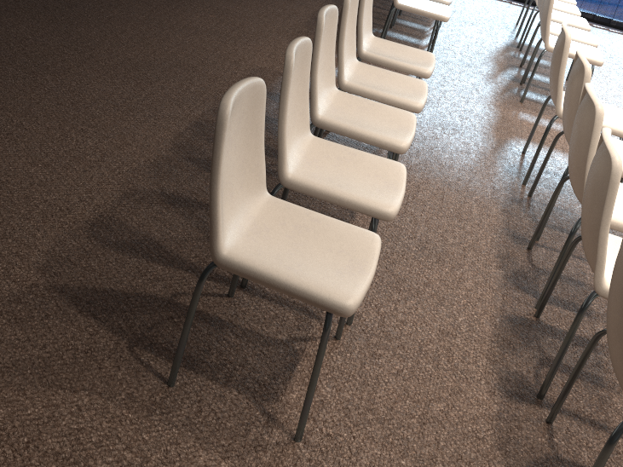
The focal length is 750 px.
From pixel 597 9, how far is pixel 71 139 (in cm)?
783

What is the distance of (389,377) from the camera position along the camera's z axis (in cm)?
266

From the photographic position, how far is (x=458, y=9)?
26.8 feet

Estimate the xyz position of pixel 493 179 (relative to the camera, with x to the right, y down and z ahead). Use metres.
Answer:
(1.03, -0.31, 4.30)

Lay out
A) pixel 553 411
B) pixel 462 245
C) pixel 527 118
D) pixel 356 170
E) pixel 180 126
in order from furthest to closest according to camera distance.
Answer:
pixel 527 118 → pixel 180 126 → pixel 462 245 → pixel 356 170 → pixel 553 411

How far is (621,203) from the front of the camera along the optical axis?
10.7 ft

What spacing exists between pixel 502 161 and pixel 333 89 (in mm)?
1498

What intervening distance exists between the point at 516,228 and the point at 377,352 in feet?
4.65

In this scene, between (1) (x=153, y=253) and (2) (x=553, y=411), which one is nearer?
(2) (x=553, y=411)

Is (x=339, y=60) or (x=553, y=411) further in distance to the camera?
(x=339, y=60)

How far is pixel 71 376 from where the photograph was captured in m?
2.30

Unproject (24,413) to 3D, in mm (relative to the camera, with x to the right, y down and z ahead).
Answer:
(-788, 485, 2149)

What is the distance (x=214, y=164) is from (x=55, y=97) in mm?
2138

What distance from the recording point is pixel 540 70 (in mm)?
6672

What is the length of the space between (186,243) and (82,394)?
88 cm

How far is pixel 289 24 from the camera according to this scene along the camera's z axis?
6.06 meters

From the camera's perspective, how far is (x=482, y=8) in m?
8.57

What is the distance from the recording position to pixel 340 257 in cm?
234

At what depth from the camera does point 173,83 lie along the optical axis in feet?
14.4

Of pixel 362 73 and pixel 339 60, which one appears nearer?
pixel 339 60

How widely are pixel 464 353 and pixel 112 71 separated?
2.64 m

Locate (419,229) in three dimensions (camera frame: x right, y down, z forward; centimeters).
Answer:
(51, -2, 359)

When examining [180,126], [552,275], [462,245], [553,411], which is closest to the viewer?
[553,411]
